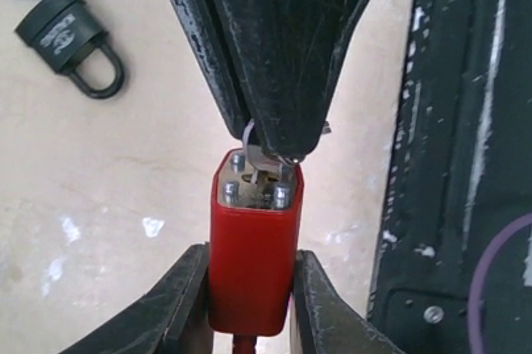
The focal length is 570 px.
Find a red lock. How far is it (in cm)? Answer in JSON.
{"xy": [257, 190], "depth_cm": 11.4}
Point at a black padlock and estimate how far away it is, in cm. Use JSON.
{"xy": [59, 29], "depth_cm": 43.4}
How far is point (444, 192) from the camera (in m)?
0.432
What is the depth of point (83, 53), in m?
0.444
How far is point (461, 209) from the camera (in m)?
0.429
